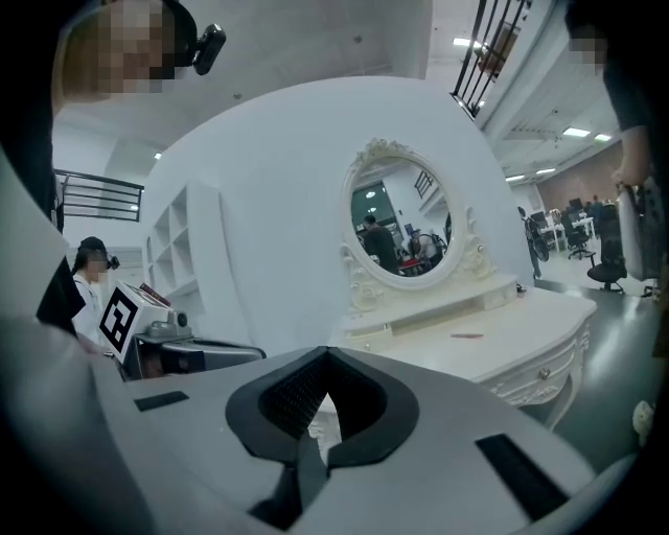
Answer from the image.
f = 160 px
Relative to the camera, the spot at (425, 179) sits at a depth of 0.625 m.
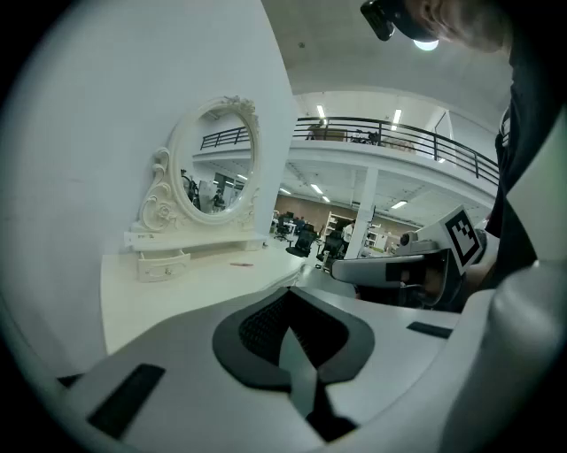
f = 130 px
Relative to the camera, the spot at (221, 131) sits at a depth of 0.568 m.
